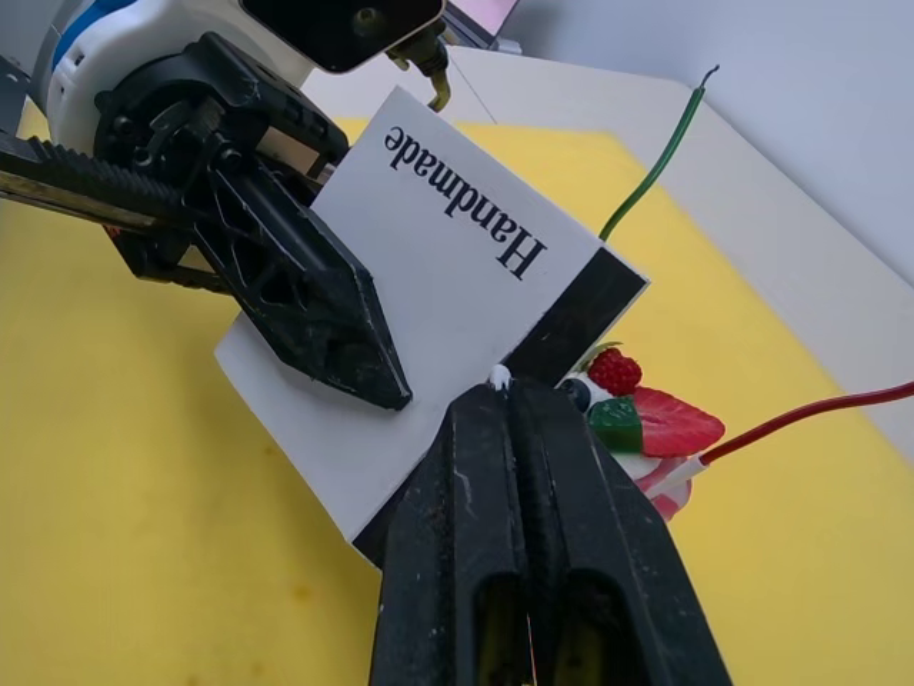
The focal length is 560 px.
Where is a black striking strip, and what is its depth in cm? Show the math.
Location: (607, 285)
Endpoints: (553, 305), (594, 340)
Apparent size = √((594 − 553)² + (340 − 305)²) = 54 px
Actual size ≈ 1.0 cm
Distance from the camera = focal length × actual size / apparent size = 560 × 1.0 / 54 = 10.4 cm
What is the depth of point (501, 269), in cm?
11.6
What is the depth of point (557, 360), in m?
0.111
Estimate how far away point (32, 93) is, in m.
0.168
